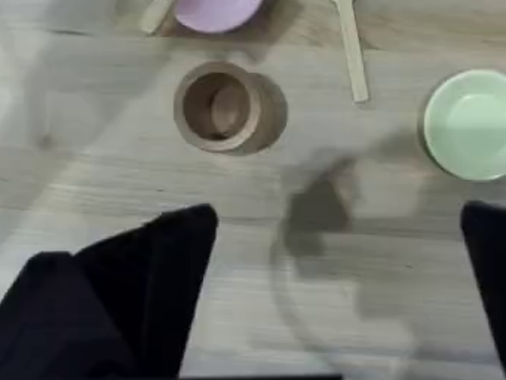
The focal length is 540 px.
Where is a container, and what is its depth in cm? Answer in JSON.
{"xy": [218, 106], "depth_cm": 39.0}
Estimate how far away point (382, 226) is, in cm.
40.0
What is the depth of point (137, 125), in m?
0.407
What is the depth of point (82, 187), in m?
0.409
